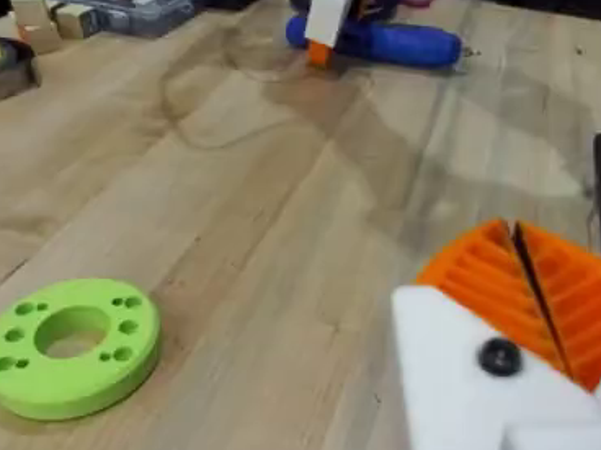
Question: please estimate depth for point <113, 139>
Answer in a sentence.
Answer: Point <113, 139> lies at roughly 53.8 cm from the camera.

Question: Distance from point <113, 139> to point <62, 251>? Answer in a sentence.
Answer: Taking depth into account, point <62, 251> and point <113, 139> are 14.8 cm apart.

Question: Is the gap between the camera and point <178, 286> smaller than 70 cm?
Answer: Yes.

Question: How far is point <301, 297> from me, looking through this camera? Answer in a sentence.
Answer: From the viewpoint of this photo, point <301, 297> is 38.9 cm away.

Question: Tell me the distance from the viewpoint to point <361, 188>. Answer in a sentence.
Answer: In this image, the depth of point <361, 188> is roughly 48.6 cm.

Question: What is the depth separation between point <128, 449> and point <62, 251>, the farther of the two? Answer in a sentence.
Answer: From the viewpoint, point <62, 251> is farther than point <128, 449> by approximately 11.6 cm.

Question: I want to know how far point <25, 20> is from the camera. Answer in a sentence.
Answer: From where the picture was taken, point <25, 20> is about 65.2 cm away.

